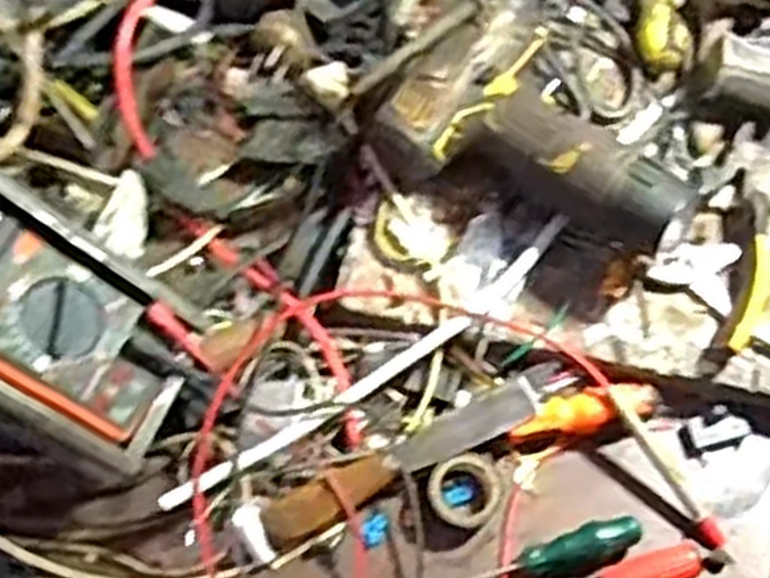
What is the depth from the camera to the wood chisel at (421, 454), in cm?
59.2
